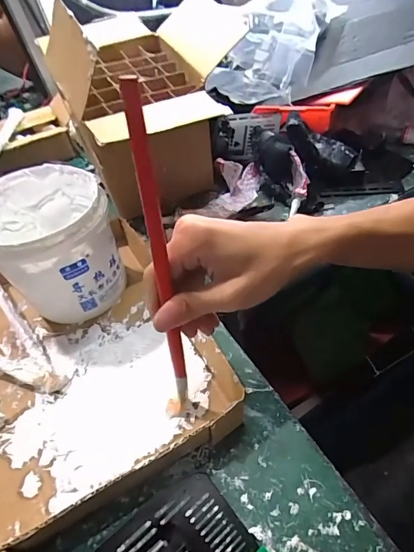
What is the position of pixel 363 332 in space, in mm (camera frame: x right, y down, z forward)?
(431, 160, 975)

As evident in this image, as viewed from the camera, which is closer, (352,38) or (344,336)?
(352,38)

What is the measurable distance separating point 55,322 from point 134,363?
0.11 meters

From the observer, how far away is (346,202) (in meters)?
0.50

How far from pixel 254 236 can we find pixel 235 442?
7.00 inches

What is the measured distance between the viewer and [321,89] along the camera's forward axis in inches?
22.11

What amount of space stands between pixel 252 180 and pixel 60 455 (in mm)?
415

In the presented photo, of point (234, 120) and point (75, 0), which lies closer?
point (234, 120)

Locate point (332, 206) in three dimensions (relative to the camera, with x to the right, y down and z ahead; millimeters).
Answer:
(172, -90, 503)

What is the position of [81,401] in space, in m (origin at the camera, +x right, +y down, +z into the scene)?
(-0.115, 0.121, 0.361)

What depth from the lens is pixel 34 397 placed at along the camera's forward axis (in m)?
0.37

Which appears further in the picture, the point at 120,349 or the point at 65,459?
the point at 120,349

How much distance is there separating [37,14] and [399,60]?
55.7 cm

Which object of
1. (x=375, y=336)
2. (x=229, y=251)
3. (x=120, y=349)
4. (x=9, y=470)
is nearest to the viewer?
(x=229, y=251)

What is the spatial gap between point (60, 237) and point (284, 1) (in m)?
0.47

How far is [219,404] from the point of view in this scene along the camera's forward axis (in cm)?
33.4

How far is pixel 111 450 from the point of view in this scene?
1.062 ft

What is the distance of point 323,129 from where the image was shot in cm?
55.9

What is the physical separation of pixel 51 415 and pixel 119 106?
330 mm

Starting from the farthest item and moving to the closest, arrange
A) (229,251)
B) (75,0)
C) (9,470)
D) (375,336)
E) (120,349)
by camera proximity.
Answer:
(375,336) > (75,0) > (120,349) > (9,470) > (229,251)

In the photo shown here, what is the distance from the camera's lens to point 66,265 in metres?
0.37

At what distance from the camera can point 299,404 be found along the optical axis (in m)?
0.90

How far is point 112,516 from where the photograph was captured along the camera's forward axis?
288mm
